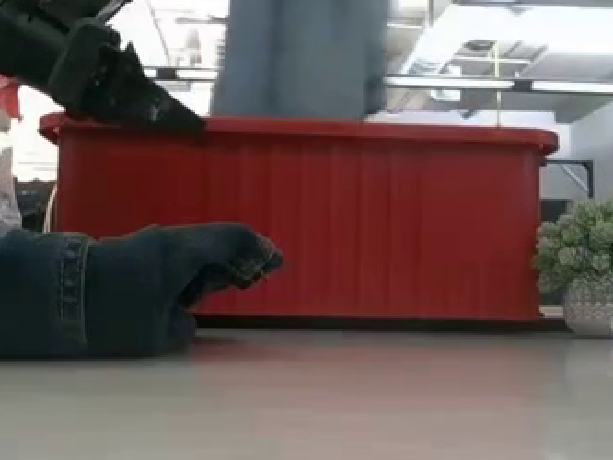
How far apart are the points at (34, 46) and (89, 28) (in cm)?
7.8
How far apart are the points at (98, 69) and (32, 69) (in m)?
0.087
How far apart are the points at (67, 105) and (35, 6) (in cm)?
10.0
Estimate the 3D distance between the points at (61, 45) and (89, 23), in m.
0.021
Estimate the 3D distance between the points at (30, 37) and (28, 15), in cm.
1.5
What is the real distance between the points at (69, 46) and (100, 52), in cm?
1.8
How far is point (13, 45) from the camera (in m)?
0.404
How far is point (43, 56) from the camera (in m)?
0.408
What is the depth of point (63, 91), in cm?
35.2
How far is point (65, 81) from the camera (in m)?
0.352
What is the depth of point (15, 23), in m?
0.402
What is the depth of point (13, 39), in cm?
40.3
